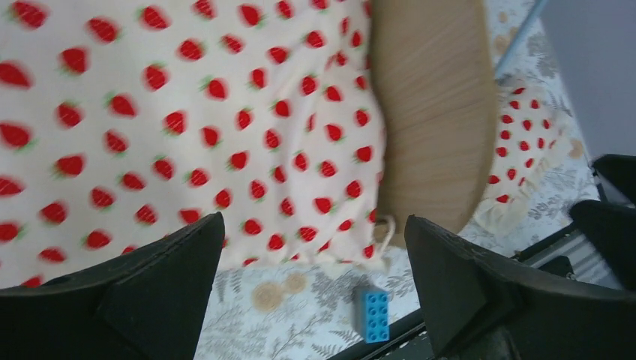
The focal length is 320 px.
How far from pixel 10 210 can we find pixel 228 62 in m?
0.182

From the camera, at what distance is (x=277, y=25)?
0.848ft

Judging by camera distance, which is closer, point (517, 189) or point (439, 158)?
point (439, 158)

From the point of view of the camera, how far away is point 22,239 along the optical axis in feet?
0.729

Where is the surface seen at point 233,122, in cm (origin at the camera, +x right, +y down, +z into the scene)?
(-6.8, -4.8, 25.6)

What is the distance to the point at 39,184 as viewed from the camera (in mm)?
222

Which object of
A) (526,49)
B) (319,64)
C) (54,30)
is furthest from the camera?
(526,49)

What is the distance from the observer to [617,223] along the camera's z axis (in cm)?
16.9

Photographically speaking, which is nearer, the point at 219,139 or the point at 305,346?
the point at 219,139

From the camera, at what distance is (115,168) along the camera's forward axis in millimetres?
238

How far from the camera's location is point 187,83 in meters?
0.233

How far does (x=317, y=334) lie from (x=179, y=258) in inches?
15.09

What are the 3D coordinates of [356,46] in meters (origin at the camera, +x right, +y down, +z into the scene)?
(0.037, -0.139, 0.325)

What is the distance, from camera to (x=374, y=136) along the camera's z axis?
31.4 cm

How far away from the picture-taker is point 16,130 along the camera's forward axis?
217mm

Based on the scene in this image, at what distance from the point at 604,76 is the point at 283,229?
2.265 ft

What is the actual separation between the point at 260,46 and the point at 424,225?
7.85 inches

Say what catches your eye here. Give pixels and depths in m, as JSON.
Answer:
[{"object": "wooden end board", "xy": [435, 112], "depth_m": 0.279}, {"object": "pillow", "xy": [525, 142], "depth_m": 0.483}, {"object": "blanket", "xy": [187, 112], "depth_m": 0.239}]
